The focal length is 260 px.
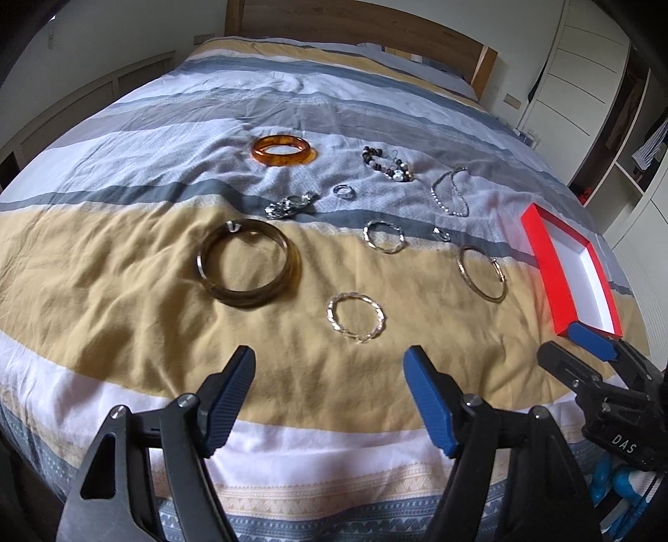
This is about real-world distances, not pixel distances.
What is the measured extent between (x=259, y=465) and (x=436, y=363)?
127mm

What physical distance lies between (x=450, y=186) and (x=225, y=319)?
340 millimetres

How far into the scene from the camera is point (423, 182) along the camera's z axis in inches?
12.21

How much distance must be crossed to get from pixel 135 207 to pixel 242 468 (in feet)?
0.820

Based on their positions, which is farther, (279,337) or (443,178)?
(443,178)

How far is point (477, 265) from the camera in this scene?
236mm

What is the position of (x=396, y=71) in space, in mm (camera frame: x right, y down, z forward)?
(348, -1104, 987)

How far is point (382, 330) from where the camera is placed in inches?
6.69

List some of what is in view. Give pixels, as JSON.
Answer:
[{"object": "twisted silver bracelet", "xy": [356, 318]}, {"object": "amber bangle", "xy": [284, 149]}, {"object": "silver watch chain", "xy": [292, 204]}, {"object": "beaded bracelet", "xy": [386, 164]}, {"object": "dark brown bangle", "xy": [246, 263]}, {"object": "striped bedspread", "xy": [105, 300]}]

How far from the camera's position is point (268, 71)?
2.107 ft

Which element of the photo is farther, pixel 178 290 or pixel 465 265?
pixel 465 265

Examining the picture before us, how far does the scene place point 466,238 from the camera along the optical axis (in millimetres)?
258

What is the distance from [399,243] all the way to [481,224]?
14.5cm

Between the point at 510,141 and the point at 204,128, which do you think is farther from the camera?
the point at 510,141

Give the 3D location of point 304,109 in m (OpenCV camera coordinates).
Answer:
(-0.049, -0.320, 0.399)

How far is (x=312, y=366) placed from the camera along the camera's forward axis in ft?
0.476

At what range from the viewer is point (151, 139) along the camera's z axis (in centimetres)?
27.4

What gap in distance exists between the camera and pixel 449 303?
0.193m
